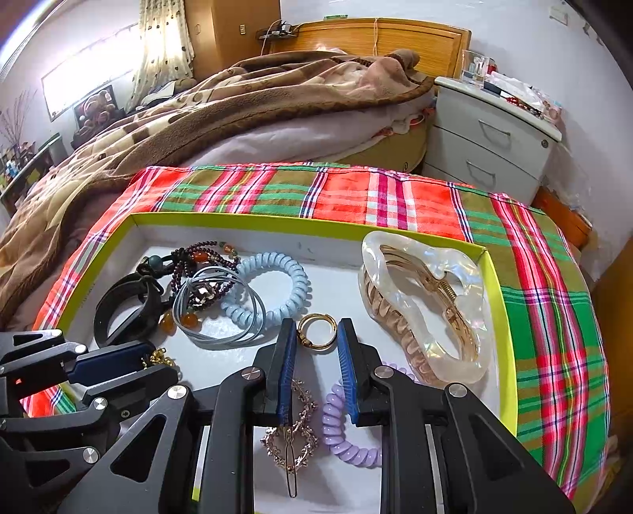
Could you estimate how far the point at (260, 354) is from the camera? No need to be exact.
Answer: ~93 millimetres
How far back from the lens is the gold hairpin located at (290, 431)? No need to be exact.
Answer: ~95 millimetres
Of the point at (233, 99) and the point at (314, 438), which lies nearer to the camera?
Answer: The point at (314, 438)
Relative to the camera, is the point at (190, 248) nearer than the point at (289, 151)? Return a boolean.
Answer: True
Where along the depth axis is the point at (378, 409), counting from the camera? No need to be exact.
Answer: ~64 millimetres
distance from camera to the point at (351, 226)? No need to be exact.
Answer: ~140 millimetres
